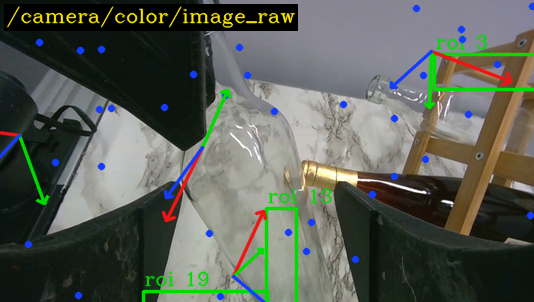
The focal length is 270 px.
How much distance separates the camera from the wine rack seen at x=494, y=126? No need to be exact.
9in
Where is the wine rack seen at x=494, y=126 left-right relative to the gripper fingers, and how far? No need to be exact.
Right 8in
